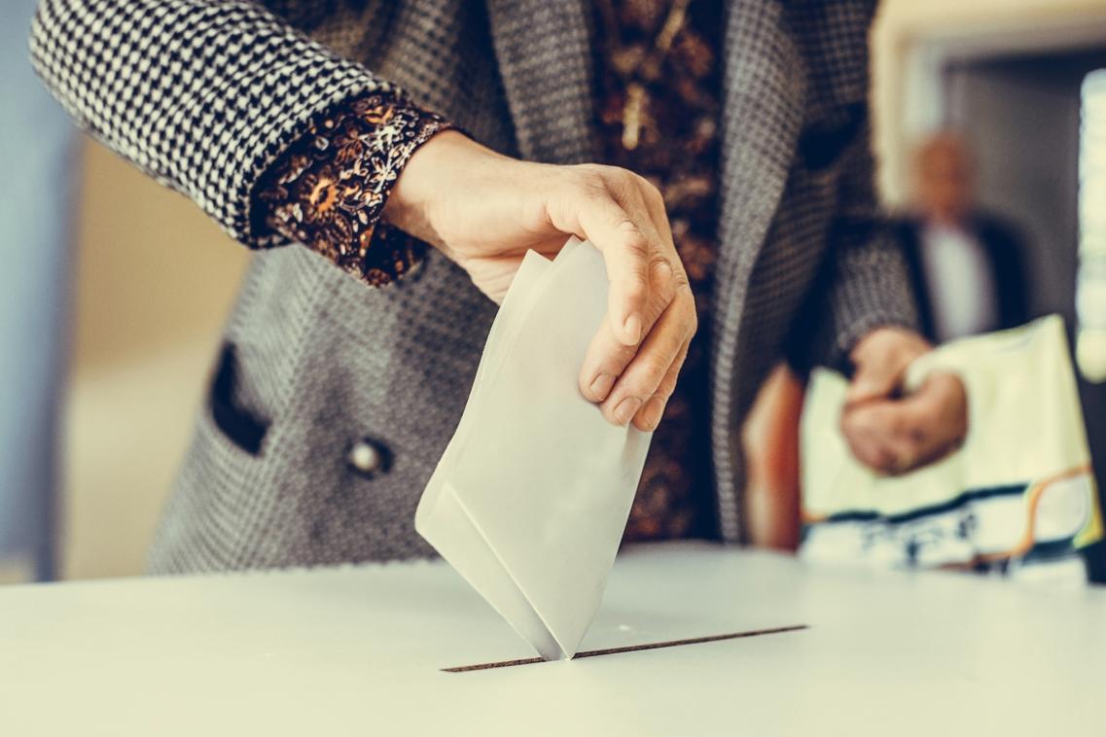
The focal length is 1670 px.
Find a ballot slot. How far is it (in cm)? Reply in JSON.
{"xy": [630, 648], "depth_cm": 76.9}
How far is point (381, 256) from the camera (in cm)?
83.7
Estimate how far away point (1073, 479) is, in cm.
103.8
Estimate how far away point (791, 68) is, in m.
1.096
